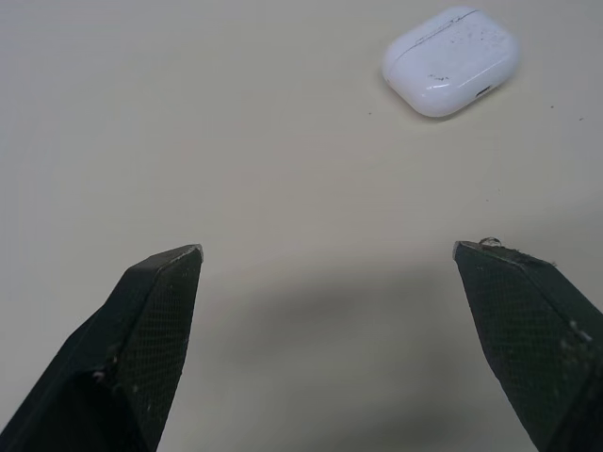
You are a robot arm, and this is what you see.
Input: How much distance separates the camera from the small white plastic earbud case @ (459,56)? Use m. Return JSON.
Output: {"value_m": 0.149}
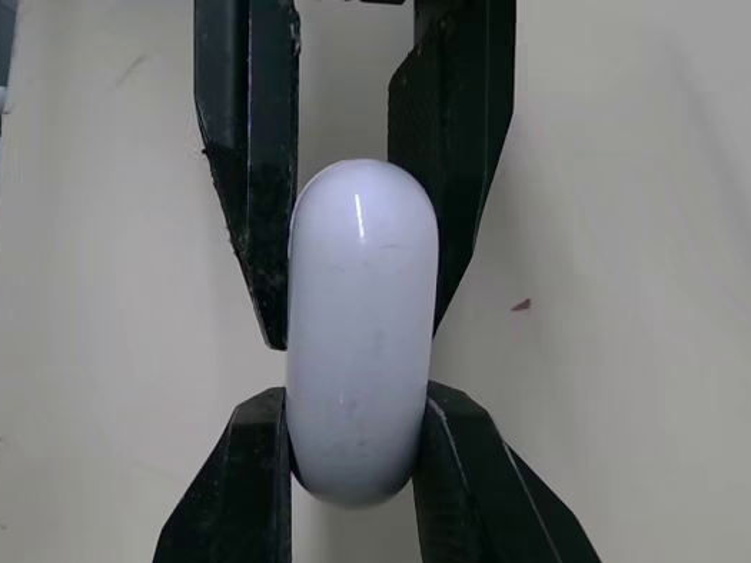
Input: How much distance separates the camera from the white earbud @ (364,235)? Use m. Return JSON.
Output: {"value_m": 0.073}
